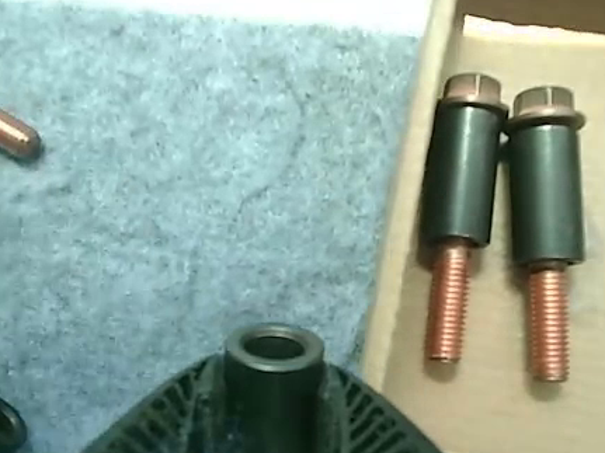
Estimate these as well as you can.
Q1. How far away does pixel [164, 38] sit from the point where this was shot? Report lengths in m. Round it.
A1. 0.20

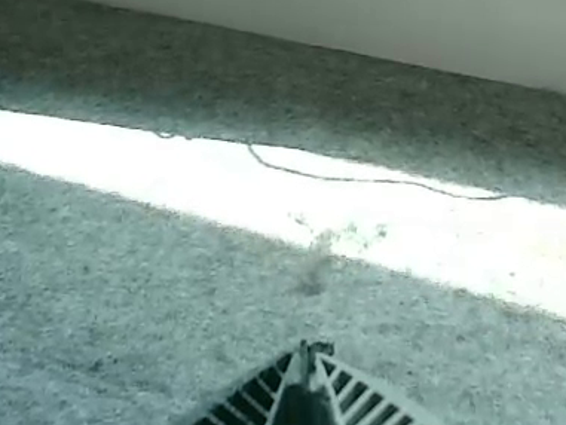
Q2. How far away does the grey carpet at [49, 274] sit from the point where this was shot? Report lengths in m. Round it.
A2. 0.30

